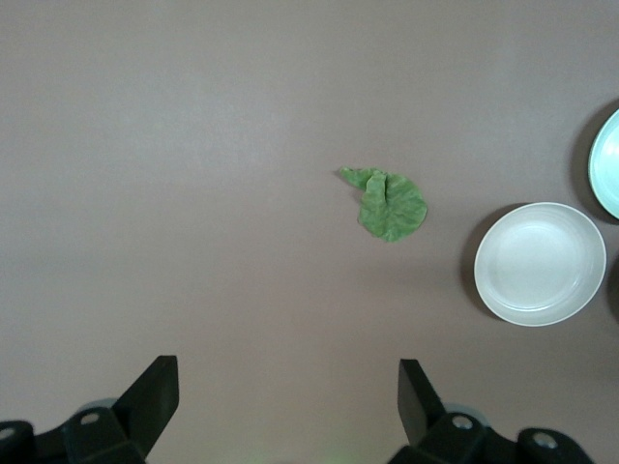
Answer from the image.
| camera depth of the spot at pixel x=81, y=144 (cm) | 60 |
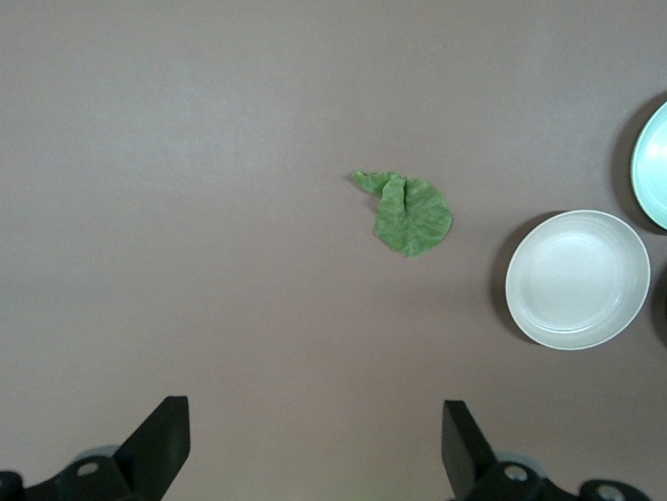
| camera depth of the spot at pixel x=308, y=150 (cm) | 59 |
